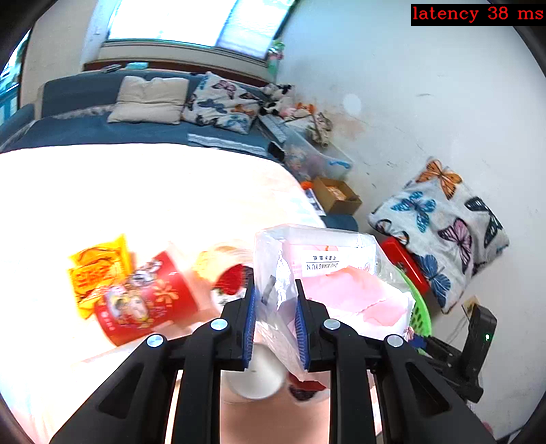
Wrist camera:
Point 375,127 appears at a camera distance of forty-two inches.
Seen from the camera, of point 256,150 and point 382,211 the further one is point 256,150.
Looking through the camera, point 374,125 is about forty-two inches away.
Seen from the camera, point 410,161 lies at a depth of thirty-six inches.
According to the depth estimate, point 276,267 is four inches from the camera.
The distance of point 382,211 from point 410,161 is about fifteen inches.
